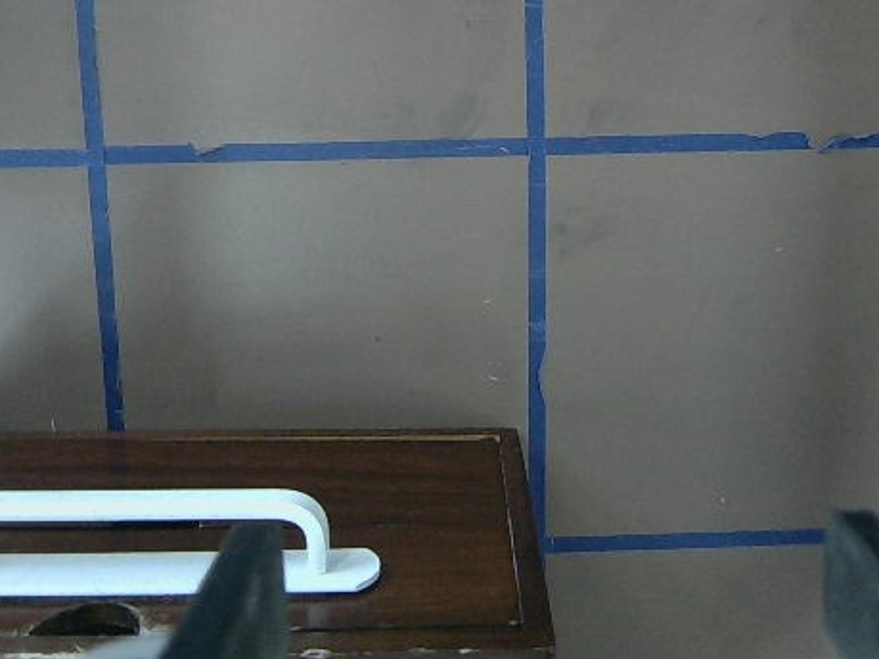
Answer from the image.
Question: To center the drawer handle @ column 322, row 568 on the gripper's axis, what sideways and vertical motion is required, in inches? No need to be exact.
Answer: 3 in to the left, 4 in down

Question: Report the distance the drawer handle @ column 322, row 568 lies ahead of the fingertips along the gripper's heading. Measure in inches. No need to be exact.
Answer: 7 in

